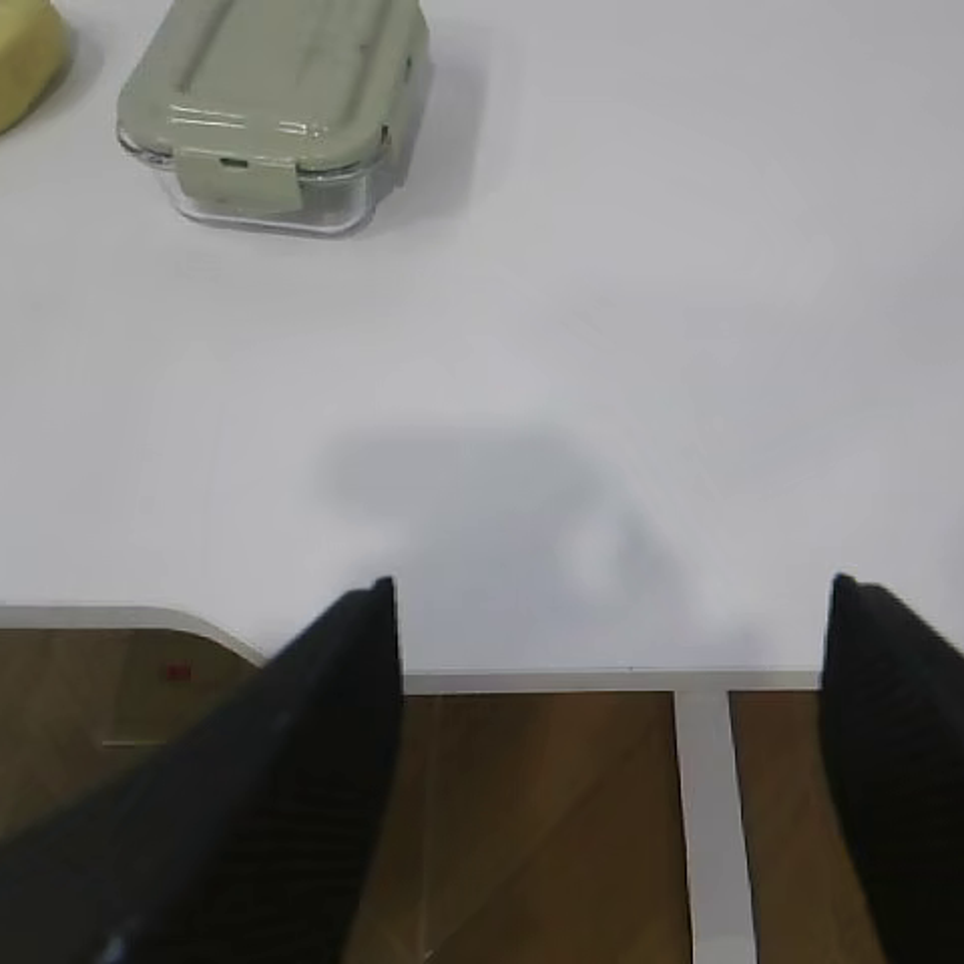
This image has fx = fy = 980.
Q: Tool tip moves 17 centimetres along its heading. Still short of the sage-lidded lunch box at (x=266, y=109) afterwards? Answer yes or no.
A: yes
Q: how much do i slide the jaws over and up or down so they're lined up on the sage-lidded lunch box at (x=266, y=109)
Give it in cm. Round it.
A: left 13 centimetres; up 3 centimetres
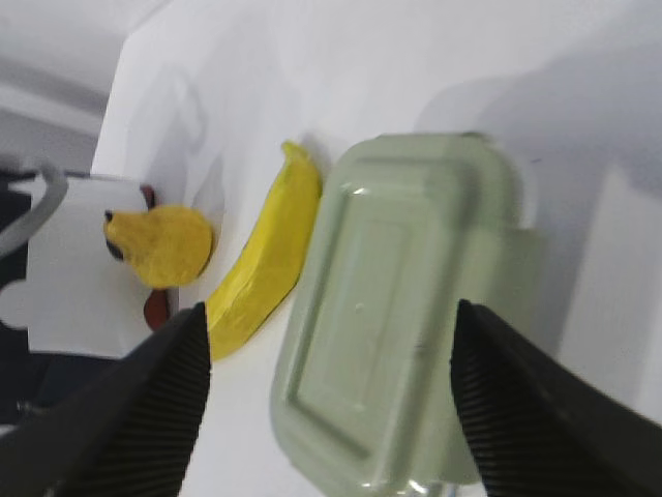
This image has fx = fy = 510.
Q: Tool tip moves 7.7 centimetres along its heading. Still short of the banana at (x=263, y=276) afterwards? Answer yes or no.
A: yes
